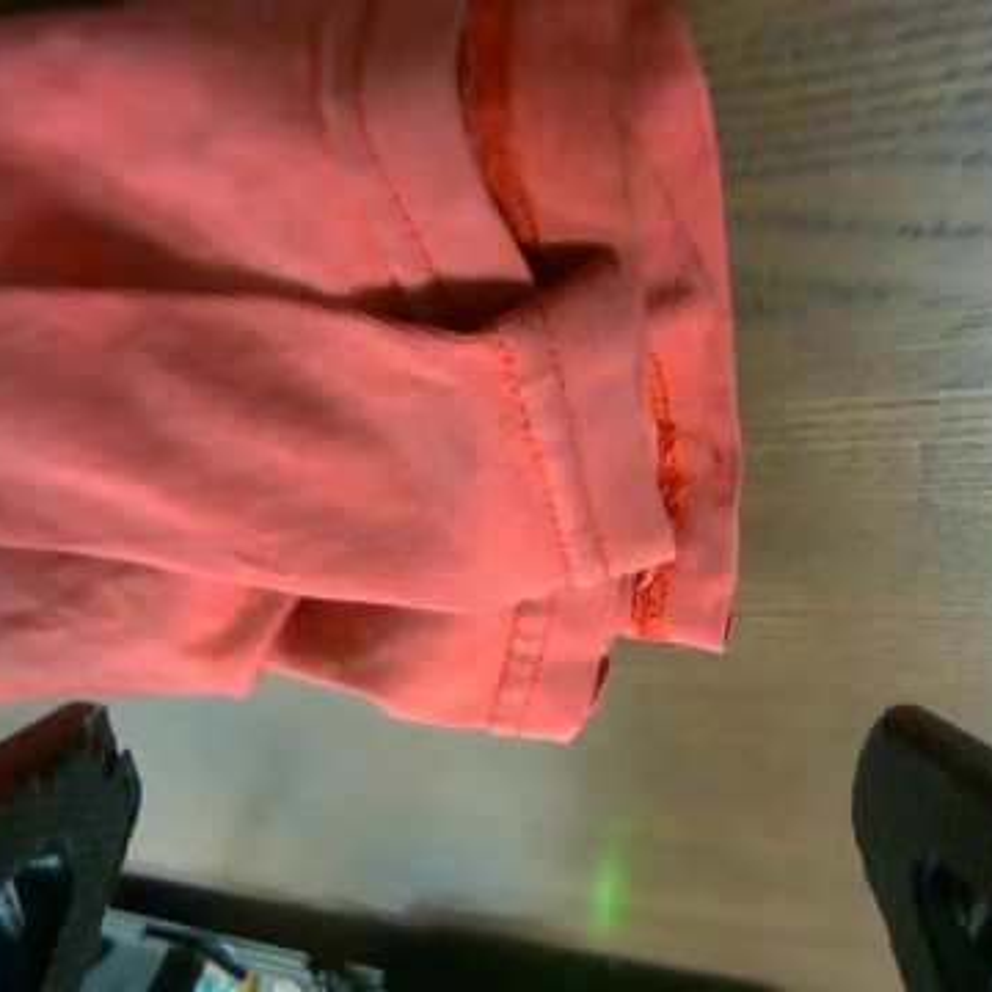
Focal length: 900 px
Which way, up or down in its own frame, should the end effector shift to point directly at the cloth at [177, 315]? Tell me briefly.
Go up.
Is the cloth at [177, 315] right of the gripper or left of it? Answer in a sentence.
To bring the tool in line with the cloth at [177, 315], nudge it left.
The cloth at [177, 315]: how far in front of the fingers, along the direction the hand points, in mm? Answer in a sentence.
Counting only the direction the gripper points, the cloth at [177, 315] is ahead of the jaw tips by 75 millimetres.
